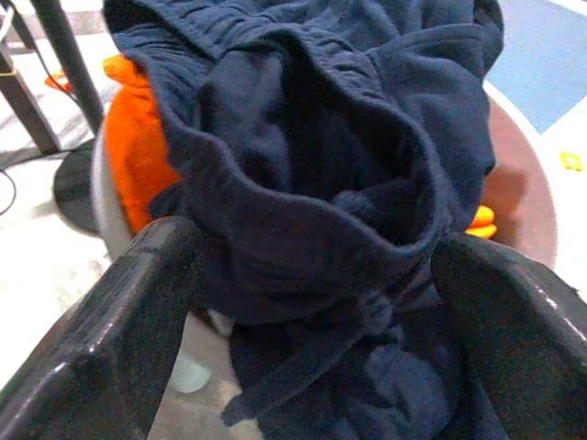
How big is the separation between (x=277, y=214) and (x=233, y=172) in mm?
18

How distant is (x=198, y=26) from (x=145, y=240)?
135mm

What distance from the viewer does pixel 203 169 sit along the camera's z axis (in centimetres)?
11.5

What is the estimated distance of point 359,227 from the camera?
0.091 m

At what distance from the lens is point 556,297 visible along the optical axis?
66 mm

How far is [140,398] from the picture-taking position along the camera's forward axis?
6.7 cm

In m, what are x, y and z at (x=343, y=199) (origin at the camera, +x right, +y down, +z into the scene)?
(0.013, -0.006, 0.109)

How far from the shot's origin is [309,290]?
0.126m

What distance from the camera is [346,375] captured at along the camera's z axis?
147 millimetres

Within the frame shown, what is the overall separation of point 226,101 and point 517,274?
0.348 ft

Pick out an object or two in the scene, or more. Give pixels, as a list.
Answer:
- dark navy garment (312, 165)

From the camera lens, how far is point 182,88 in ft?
0.488

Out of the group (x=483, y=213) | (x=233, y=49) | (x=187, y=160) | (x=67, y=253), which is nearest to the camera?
(x=187, y=160)

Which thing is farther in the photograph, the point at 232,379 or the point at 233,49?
the point at 232,379

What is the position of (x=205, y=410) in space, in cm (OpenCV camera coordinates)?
(-17.5, 36.1, 70.7)

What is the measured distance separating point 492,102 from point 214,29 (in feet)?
0.806

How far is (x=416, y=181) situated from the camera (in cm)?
10.8

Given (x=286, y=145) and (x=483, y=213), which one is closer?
(x=286, y=145)
